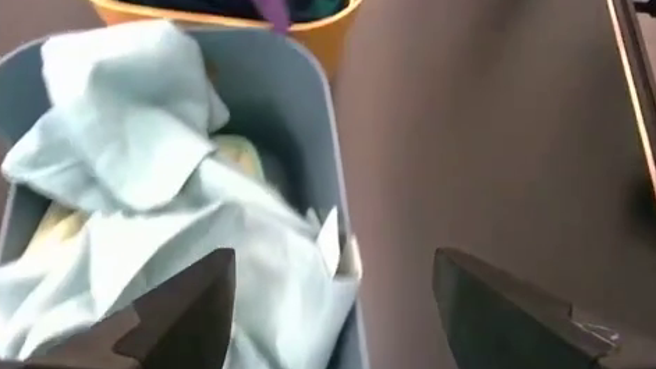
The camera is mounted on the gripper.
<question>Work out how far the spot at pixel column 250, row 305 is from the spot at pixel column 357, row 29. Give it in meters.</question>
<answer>The segment joining the spot at pixel column 250, row 305 and the spot at pixel column 357, row 29 has a length of 0.297 metres.</answer>
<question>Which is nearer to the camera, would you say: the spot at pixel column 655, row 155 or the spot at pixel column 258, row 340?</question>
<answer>Comparing the spot at pixel column 655, row 155 and the spot at pixel column 258, row 340, the smaller distance from the camera belongs to the spot at pixel column 258, row 340.</answer>
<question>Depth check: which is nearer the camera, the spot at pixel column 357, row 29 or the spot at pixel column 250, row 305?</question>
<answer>Weighing the spot at pixel column 357, row 29 against the spot at pixel column 250, row 305 for camera distance, the nearer is the spot at pixel column 250, row 305.</answer>
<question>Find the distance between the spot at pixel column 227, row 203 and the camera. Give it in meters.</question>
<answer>From the lens, the spot at pixel column 227, row 203 is about 0.230 metres away.</answer>
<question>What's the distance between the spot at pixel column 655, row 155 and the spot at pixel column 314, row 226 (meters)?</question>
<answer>The segment joining the spot at pixel column 655, row 155 and the spot at pixel column 314, row 226 has a length of 0.331 metres.</answer>
